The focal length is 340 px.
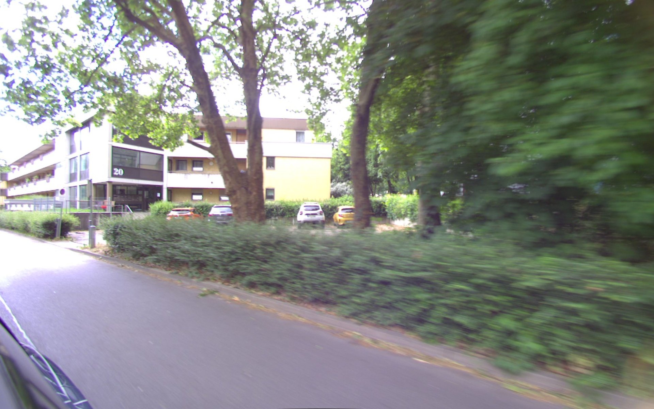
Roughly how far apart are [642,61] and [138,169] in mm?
31814

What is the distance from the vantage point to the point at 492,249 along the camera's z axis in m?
3.23

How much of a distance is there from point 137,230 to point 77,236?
13593 millimetres

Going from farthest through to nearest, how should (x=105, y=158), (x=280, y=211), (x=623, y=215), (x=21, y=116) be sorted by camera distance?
(x=105, y=158) → (x=21, y=116) → (x=280, y=211) → (x=623, y=215)

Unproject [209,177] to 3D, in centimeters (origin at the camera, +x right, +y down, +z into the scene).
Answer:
(-1019, -233, 3098)

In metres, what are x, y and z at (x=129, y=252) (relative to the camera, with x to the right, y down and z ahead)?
(-5.22, 1.31, 9.23)

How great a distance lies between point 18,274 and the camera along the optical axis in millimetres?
7935

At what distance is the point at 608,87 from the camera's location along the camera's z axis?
7.53 ft

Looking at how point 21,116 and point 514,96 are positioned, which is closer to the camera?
point 514,96

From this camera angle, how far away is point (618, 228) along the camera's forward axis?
3.60 m

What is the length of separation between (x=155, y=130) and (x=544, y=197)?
1514cm

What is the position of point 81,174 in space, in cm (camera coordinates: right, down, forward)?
(-2221, -257, 3142)

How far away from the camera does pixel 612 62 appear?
2.27m

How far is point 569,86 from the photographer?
96.9 inches

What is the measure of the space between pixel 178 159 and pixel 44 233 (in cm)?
1699

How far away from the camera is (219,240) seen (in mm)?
6267

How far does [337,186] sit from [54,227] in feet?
105

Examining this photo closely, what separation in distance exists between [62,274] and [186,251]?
3309 mm

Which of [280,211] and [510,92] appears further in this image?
[280,211]

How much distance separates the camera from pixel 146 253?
27.5 ft

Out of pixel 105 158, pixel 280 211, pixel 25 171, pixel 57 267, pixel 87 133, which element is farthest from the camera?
pixel 25 171

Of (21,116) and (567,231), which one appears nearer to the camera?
(567,231)

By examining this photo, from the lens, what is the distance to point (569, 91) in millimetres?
2460
